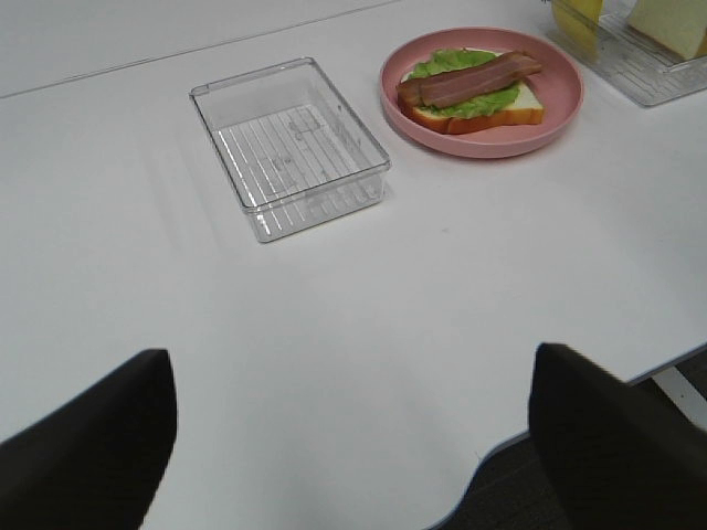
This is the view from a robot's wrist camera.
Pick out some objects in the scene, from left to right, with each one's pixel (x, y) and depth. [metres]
clear plastic basket: [295, 157]; 0.547 m
bacon strip: [446, 88]; 0.551 m
green lettuce leaf: [447, 60]; 0.596 m
bread slice: [526, 109]; 0.549 m
pink plate: [559, 86]; 0.582 m
clear plastic basket: [650, 74]; 0.561 m

